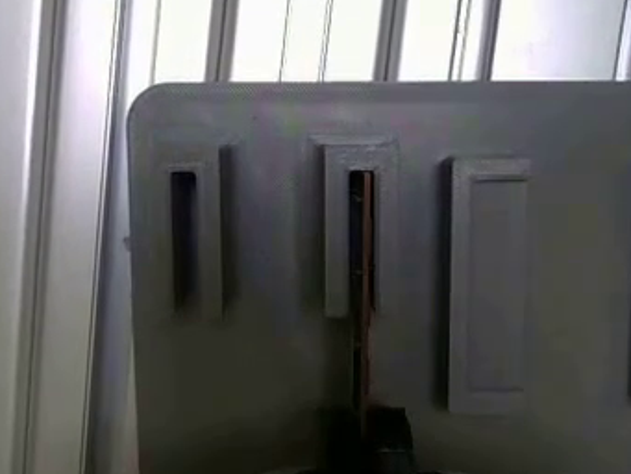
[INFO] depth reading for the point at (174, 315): 17.1 cm
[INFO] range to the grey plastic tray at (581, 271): 17.2 cm
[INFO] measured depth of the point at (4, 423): 18.1 cm
